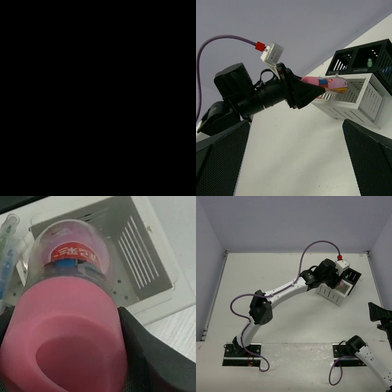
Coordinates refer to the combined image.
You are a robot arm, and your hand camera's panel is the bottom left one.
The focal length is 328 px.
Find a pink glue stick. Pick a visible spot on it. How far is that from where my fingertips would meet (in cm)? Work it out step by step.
Where the fingertips would meet: pixel (65, 327), depth ≈ 14.8 cm
Pink glue stick: pixel (61, 362), depth ≈ 10.1 cm
Ahead = object depth − fingertip depth = 10.1 − 14.8 = -4.7 cm
Right of the fingertips ≈ 0.1 cm
Down from the fingertips ≈ 0.3 cm
Distance = √(ahead² + right² + down²) = √((-4.7)² + 0.1² + 0.3²) = 4.7 cm
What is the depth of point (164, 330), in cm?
34.2
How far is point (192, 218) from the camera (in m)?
0.365
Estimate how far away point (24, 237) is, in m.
0.220
